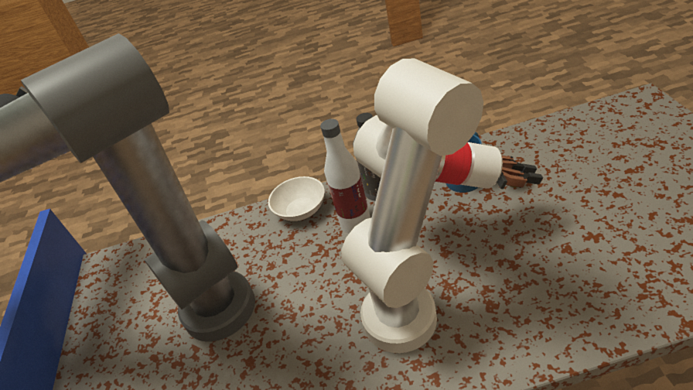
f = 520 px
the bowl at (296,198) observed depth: 1.070 metres
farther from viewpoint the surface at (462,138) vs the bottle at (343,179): the bottle at (343,179)
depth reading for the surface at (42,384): 0.827 metres
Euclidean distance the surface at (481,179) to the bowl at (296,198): 0.412 metres
